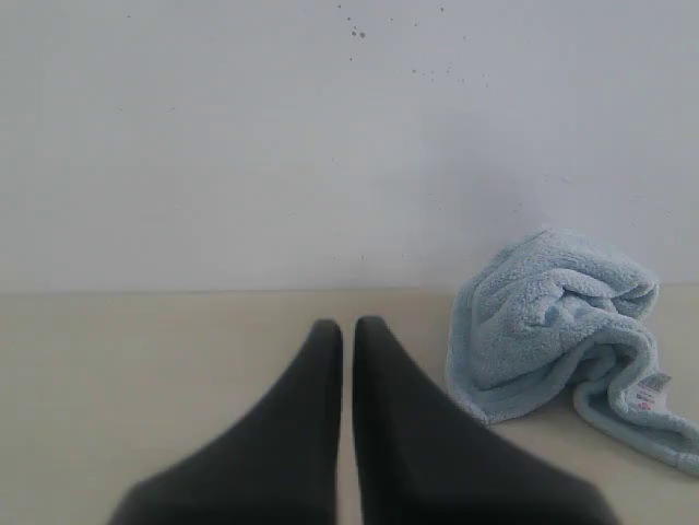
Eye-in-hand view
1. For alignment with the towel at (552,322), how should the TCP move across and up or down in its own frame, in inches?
right by 7.0 inches, down by 6.4 inches
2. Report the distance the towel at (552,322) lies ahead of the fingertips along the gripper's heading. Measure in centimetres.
31.8 centimetres
